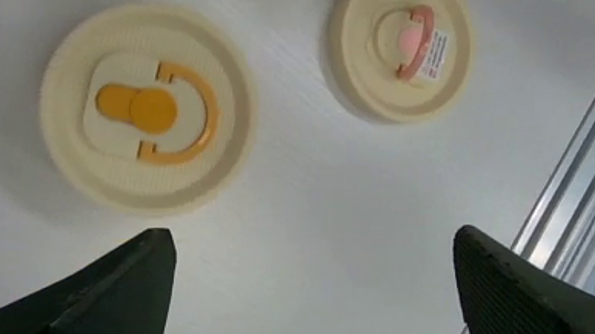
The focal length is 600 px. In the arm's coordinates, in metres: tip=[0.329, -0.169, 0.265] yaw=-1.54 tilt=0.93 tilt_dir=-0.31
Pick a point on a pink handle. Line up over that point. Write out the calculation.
Pink handle: at (422, 14)
Where the gripper would land: (167, 195)
Gap right in the image ≈ 0.187 m
Gap up in the image ≈ 0.121 m
Image right, in the arm's axes = (cos(yaw), sin(yaw)) = (cos(-1.54), sin(-1.54)) = (0.031, -1.000)
Image up, in the arm's axes = (-sin(yaw), cos(yaw)) = (1.000, 0.031)
Move = gap right · image right + gap up · image up = 0.187 · (0.031, -1.000) + 0.121 · (1.000, 0.031) = (0.127, -0.183) m
Target = tip + move = (0.329, -0.169) + (0.127, -0.183) = (0.456, -0.352) m
Distance to move = √(0.127² + (-0.183)²) = 0.223 m
Lined up to begin with (within 0.02 m)? 0.223 ≥ 0.02, so no
